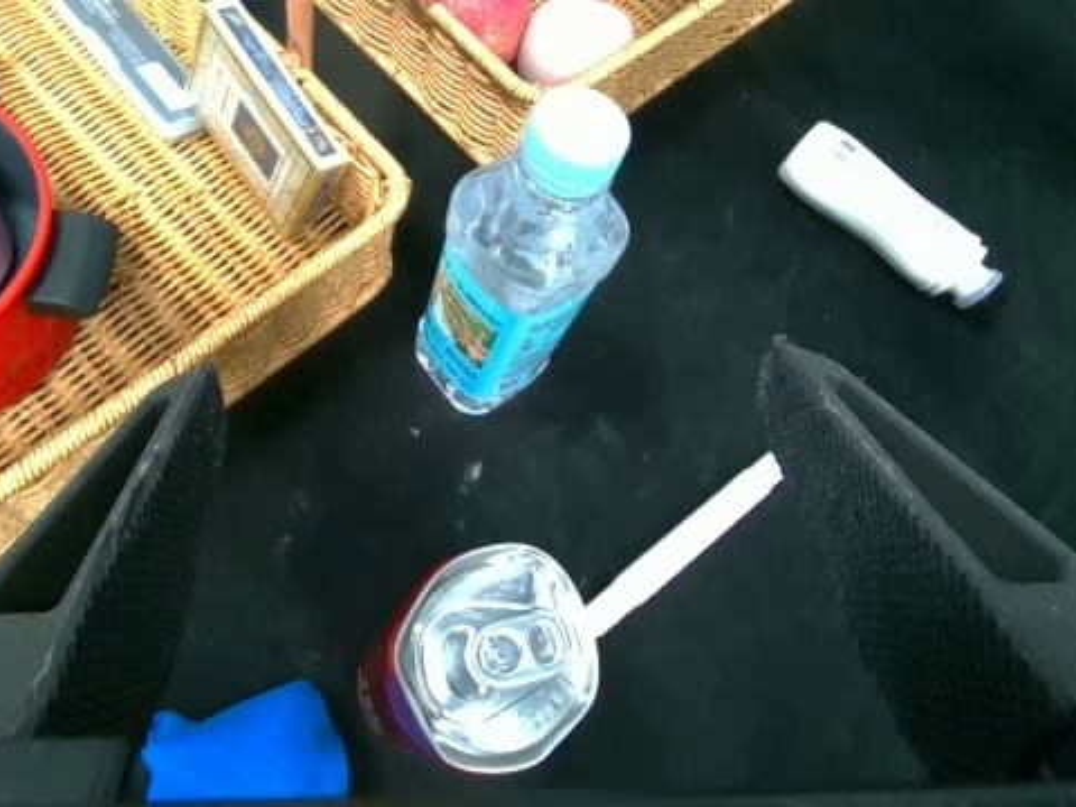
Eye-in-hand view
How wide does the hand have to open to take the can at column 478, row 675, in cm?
To grasp the can at column 478, row 675, the gripper must open about 5.0 centimetres.

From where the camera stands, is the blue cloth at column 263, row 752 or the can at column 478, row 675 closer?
Depth-wise, of the blue cloth at column 263, row 752 and the can at column 478, row 675, the nearer is the can.

